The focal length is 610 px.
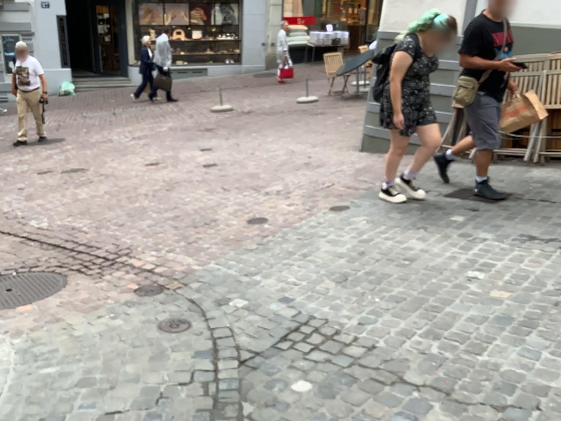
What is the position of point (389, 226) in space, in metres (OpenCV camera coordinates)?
(0.79, 0.12, 4.51)

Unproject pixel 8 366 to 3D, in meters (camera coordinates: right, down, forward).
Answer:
(-1.25, 0.72, 2.75)

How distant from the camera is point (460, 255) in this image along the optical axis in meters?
3.85

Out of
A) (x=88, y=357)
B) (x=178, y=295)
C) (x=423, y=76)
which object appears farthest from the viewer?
(x=423, y=76)

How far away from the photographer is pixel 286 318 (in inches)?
127

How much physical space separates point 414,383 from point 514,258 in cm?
153

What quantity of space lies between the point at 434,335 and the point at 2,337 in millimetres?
2181

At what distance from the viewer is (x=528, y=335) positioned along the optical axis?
2843 mm

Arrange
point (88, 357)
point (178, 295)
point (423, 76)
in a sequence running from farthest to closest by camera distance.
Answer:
1. point (423, 76)
2. point (178, 295)
3. point (88, 357)

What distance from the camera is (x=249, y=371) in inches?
106

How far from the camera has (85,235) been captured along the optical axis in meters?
4.88

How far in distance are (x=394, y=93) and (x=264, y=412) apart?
3.05m

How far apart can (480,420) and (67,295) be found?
2.57 m

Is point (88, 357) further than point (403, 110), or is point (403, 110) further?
point (403, 110)

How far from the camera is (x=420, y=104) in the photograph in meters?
4.74

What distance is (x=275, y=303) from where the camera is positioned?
343 centimetres

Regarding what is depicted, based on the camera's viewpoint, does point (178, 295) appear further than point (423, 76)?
No

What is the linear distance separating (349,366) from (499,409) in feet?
2.09

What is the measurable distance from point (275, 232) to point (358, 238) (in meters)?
0.68

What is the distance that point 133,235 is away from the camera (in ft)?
15.9

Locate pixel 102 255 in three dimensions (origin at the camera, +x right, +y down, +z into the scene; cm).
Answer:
(-133, 34, 450)

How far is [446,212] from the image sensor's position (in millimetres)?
4733

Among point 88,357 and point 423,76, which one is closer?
point 88,357
